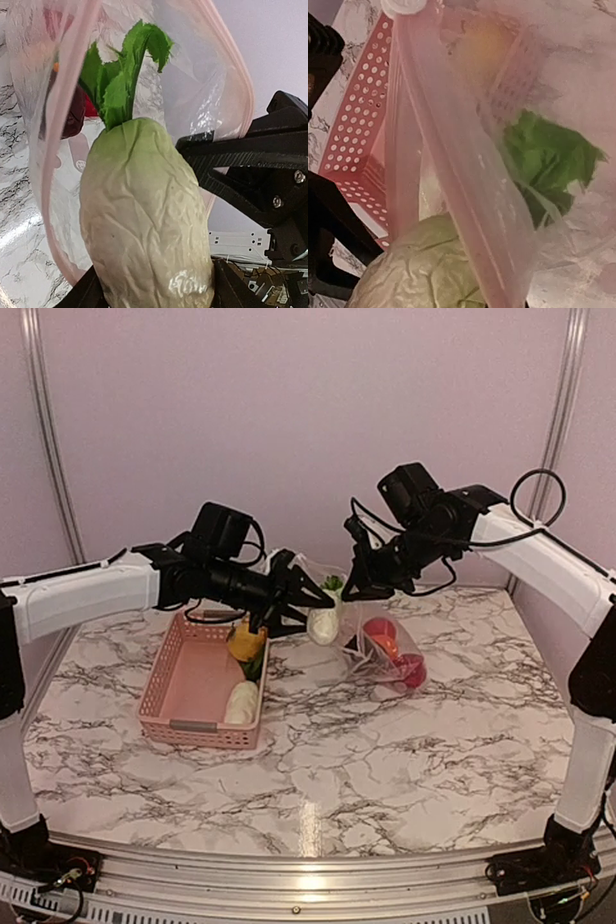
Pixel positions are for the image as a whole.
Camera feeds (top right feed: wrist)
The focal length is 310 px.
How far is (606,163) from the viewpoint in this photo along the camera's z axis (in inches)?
11.26

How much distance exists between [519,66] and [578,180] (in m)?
0.137

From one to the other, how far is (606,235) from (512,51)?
0.218 meters

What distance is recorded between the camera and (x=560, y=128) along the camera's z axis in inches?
12.18

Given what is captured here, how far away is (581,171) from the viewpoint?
0.297 m

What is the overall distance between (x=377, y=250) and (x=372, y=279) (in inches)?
1.62

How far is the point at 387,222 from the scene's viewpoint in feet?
1.254

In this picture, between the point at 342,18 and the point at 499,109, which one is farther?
the point at 342,18

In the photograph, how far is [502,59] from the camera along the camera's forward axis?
329mm

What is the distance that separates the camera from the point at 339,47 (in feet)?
0.347

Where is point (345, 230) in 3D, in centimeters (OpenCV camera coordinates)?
(-5.8, 3.7, 14.4)

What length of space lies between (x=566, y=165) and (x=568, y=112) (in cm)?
5.5

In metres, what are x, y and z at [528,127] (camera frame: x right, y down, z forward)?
(0.068, -0.028, 0.320)

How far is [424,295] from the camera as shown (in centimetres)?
9.2

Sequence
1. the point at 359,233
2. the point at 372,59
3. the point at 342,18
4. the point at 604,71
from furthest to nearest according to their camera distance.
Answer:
1. the point at 342,18
2. the point at 372,59
3. the point at 604,71
4. the point at 359,233

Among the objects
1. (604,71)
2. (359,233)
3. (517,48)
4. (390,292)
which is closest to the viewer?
(390,292)

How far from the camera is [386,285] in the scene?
0.319 feet

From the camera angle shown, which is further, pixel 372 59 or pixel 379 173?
pixel 379 173

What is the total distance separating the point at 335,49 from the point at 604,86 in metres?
0.268

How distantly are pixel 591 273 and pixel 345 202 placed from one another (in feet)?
0.794

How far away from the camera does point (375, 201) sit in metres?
0.425

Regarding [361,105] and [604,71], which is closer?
[604,71]

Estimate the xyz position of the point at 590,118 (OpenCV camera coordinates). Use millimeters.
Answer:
(129, -36, 296)
